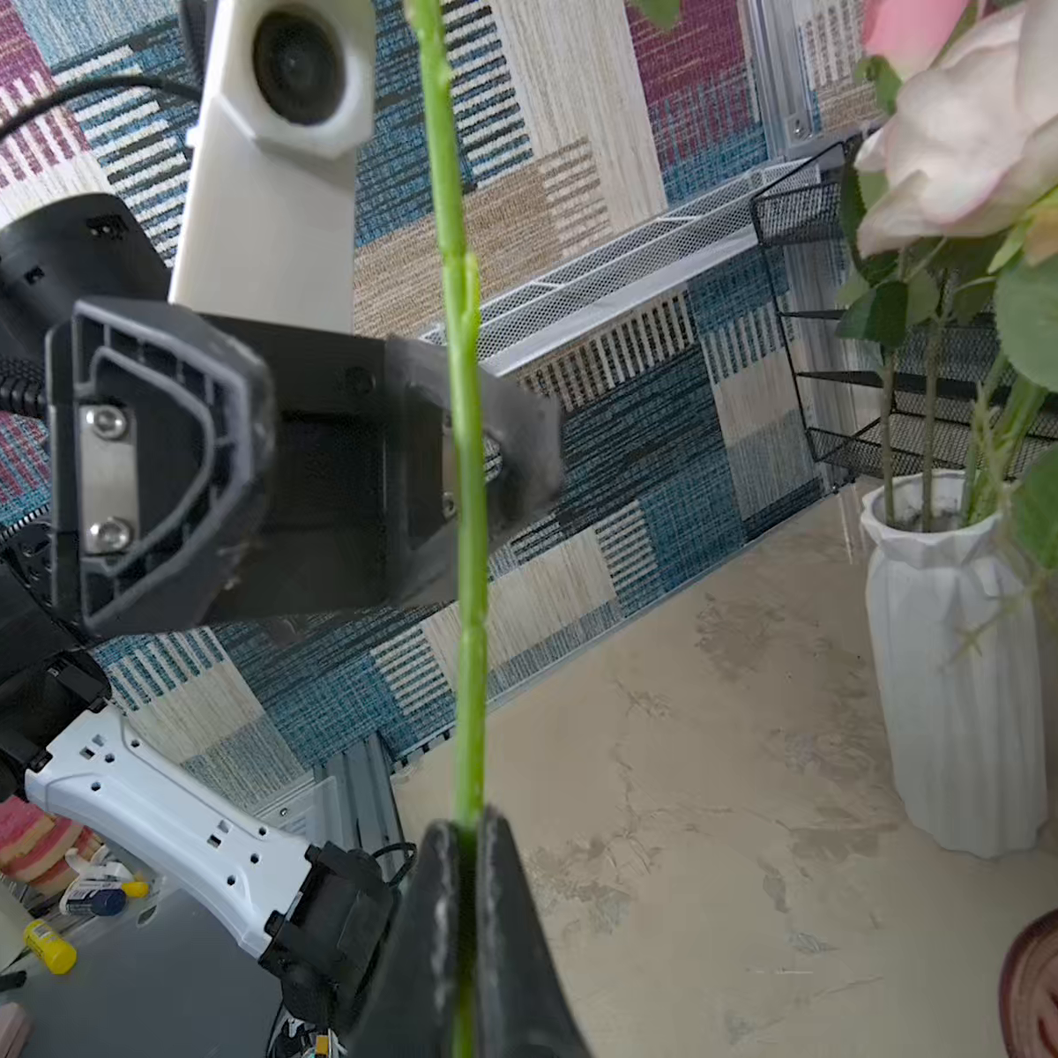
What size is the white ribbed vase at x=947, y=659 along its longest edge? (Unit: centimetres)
Approximately 23.8 centimetres
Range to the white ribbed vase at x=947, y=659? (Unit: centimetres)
Approximately 33.9 centimetres
